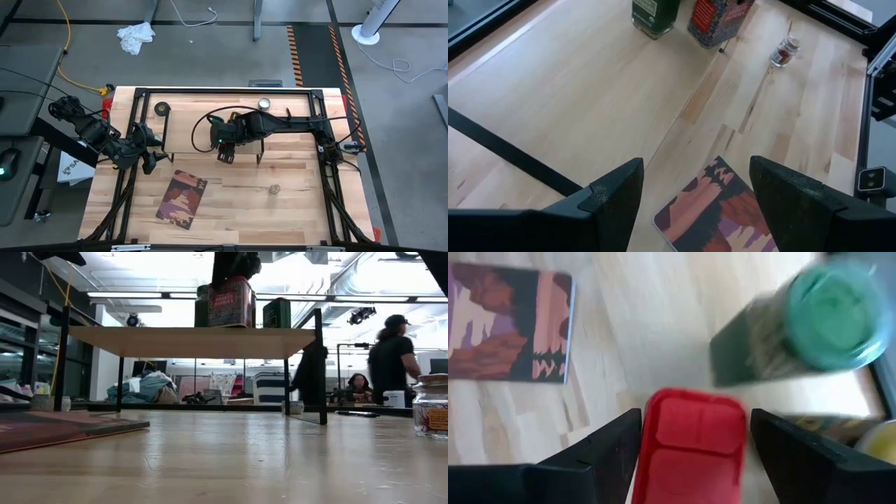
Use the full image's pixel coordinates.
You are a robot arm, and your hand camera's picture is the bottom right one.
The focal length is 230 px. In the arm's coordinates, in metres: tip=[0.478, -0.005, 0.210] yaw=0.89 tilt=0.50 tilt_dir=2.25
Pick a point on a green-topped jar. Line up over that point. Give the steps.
Green-topped jar: pixel (829, 318)
Spot straight below the gripper: (699, 417)
Offset right in the image ~ 0.039 m
Offset up in the image ~ 0.036 m
Image right, in the arm's axes = (cos(yaw), sin(yaw)) = (cos(0.89), sin(0.89)) = (0.629, 0.777)
Image up, in the arm's axes = (-sin(yaw), cos(yaw)) = (-0.777, 0.629)
Move = offset right * image right + offset up * image up = 0.039 * (0.629, 0.777) + 0.036 * (-0.777, 0.629) = (-0.003, 0.053) m
New position = tip + move = (0.478, -0.005) + (-0.003, 0.053) = (0.475, 0.048) m
Length of the move = sqrt((-0.003)**2 + 0.053**2) = 0.053 m
Lined up already (within 0.02 m)? 0.053 >= 0.02, so no
